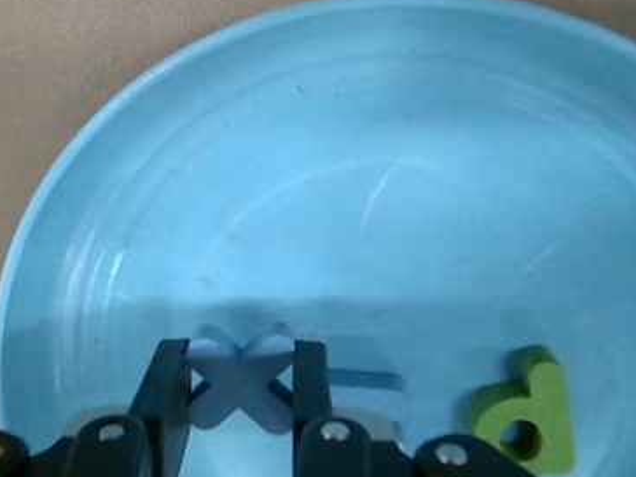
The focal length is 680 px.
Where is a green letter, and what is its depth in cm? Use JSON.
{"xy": [528, 409], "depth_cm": 16.8}
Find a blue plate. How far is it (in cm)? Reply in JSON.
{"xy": [418, 177], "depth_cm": 16.8}
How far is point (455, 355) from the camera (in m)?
0.176
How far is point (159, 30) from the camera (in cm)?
17.3
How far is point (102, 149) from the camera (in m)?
0.158
